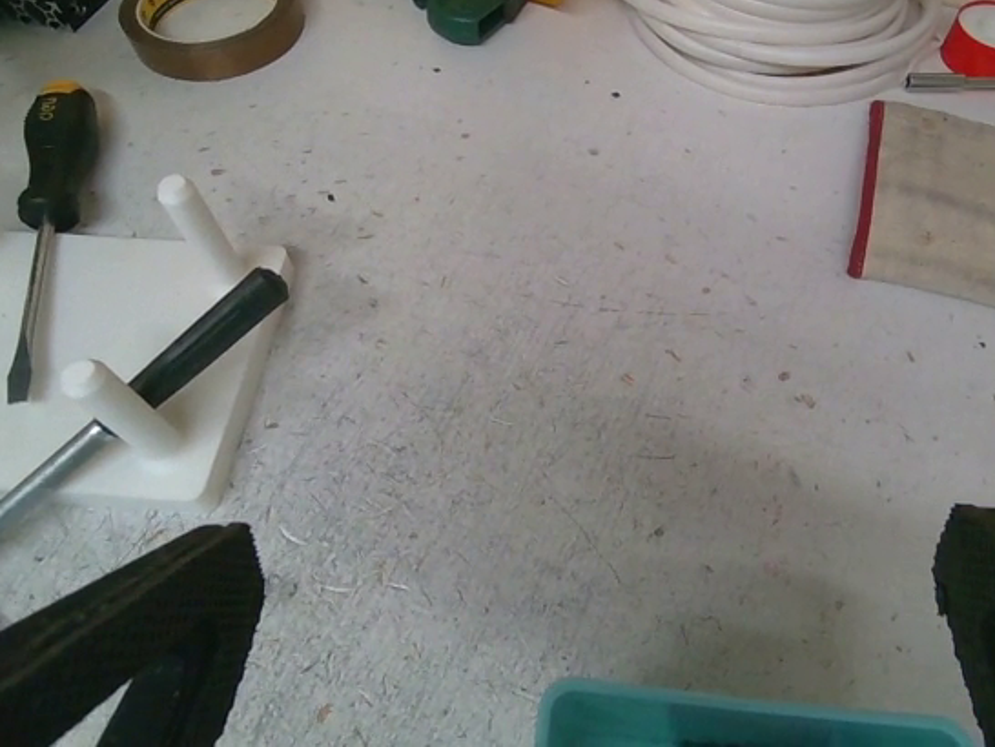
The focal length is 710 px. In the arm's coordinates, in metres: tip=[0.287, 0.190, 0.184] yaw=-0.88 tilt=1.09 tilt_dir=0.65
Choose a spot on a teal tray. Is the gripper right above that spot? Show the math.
Teal tray: at (580, 711)
Spot straight below the gripper: (565, 669)
Offset right in the image ≈ 0.005 m
Offset up in the image ≈ -0.007 m
Image right, in the arm's axes = (cos(yaw), sin(yaw)) = (cos(-0.88), sin(-0.88)) = (0.637, -0.771)
Image up, in the arm's axes = (-sin(yaw), cos(yaw)) = (0.771, 0.637)
Move = offset right × image right + offset up × image up = 0.005 × (0.637, -0.771) + (-0.007) × (0.771, 0.637) = (-0.002, -0.008) m
Target = tip + move = (0.287, 0.190) + (-0.002, -0.008) = (0.285, 0.182) m
Length of the move = √((-0.002)² + (-0.008)²) = 0.008 m
Lined up (within 0.02 m)? 0.008 < 0.02, so yes
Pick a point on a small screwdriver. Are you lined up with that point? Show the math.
Small screwdriver: at (62, 117)
Spot straight below the gripper: (565, 669)
Offset right in the image ≈ -0.253 m
Offset up in the image ≈ 0.249 m
Image right, in the arm's axes = (cos(yaw), sin(yaw)) = (cos(-0.88), sin(-0.88)) = (0.637, -0.771)
Image up, in the arm's axes = (-sin(yaw), cos(yaw)) = (0.771, 0.637)
Move = offset right × image right + offset up × image up = -0.253 × (0.637, -0.771) + 0.249 × (0.771, 0.637) = (0.031, 0.354) m
Target = tip + move = (0.287, 0.190) + (0.031, 0.354) = (0.318, 0.544) m
Length of the move = √(0.031² + 0.354²) = 0.355 m
Lined up (within 0.02 m)? 0.355 ≥ 0.02, so no
